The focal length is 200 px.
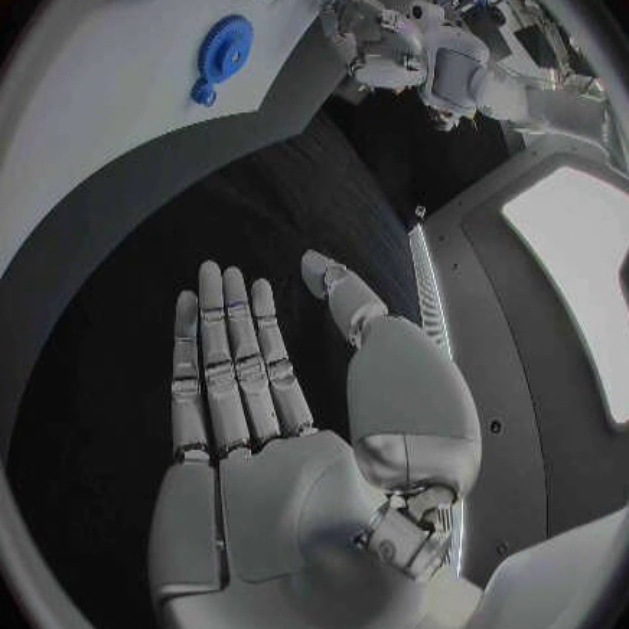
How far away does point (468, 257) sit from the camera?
162.6cm

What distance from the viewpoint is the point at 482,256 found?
1.461 metres

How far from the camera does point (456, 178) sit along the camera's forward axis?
1.944 m

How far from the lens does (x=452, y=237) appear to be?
6.416 ft

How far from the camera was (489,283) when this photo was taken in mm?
1297

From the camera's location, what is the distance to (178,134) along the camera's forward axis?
15.9 cm

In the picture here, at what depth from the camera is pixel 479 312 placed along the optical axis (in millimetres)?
1304

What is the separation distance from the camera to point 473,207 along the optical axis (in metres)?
1.772

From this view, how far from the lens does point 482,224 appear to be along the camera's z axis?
156.9cm
